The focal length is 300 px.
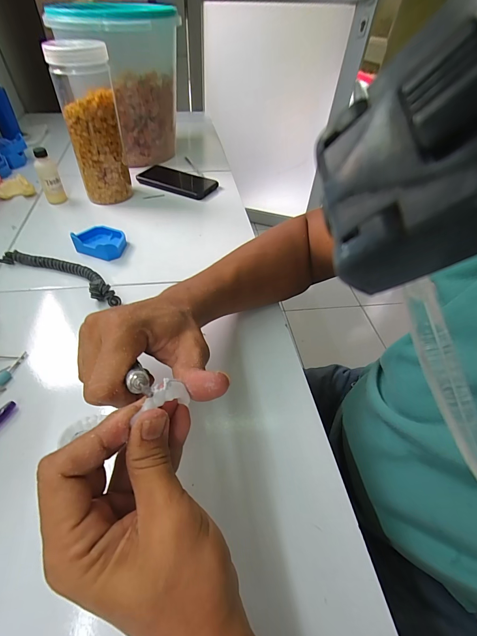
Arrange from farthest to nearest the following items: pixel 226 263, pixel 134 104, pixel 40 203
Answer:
pixel 134 104 → pixel 40 203 → pixel 226 263

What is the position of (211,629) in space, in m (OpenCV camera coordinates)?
(-0.012, 0.144, 0.118)

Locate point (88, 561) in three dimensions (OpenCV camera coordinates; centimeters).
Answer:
(-6.9, 11.2, 11.7)

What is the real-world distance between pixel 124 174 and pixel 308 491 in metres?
0.616

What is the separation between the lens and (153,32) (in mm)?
621

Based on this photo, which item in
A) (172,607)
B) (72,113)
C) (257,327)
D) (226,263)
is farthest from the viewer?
(72,113)

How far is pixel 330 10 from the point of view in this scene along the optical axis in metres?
1.608

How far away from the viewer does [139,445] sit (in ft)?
0.495

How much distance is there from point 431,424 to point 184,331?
0.216 metres

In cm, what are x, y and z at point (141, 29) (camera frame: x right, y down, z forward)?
(-17.6, -49.3, 59.9)

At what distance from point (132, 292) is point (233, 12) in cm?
189.1

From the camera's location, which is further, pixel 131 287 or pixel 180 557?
pixel 131 287

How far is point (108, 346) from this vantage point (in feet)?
0.636

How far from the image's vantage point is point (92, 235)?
1.643 ft

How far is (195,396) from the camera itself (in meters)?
0.188

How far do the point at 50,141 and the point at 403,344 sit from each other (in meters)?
1.102

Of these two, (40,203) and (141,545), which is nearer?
(141,545)

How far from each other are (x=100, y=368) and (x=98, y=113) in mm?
499

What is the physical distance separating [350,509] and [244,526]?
0.090 meters

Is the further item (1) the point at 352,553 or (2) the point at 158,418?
(1) the point at 352,553

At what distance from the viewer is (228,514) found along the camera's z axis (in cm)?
22.6

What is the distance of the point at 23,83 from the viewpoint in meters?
0.991

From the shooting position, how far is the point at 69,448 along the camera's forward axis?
0.437 ft
